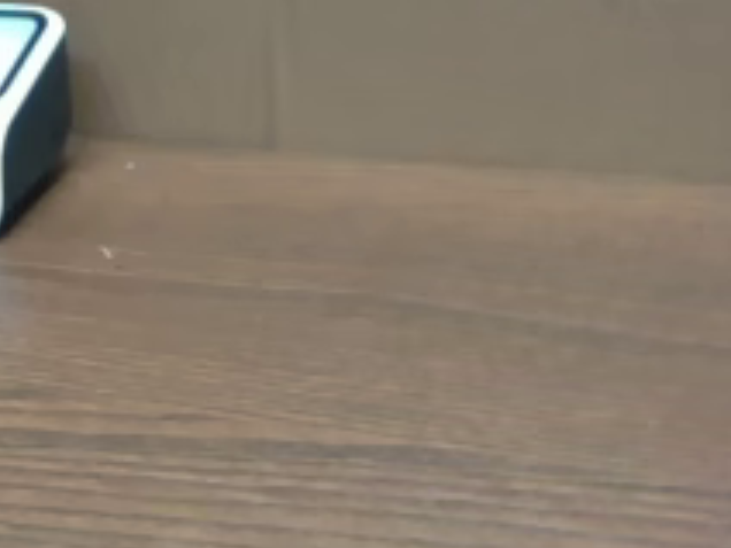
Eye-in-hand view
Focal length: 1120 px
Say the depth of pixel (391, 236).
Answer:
Pixel (391, 236) sits about 55.6 centimeters away.
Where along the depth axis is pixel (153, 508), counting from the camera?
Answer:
About 37.8 centimeters from the camera.
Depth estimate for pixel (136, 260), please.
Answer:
Roughly 52.9 centimeters.
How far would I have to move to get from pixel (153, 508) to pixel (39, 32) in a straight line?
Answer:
~29.8 centimeters
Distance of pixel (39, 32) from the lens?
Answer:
I'd estimate 56.8 centimeters.
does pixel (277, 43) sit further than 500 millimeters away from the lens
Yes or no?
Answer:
Yes
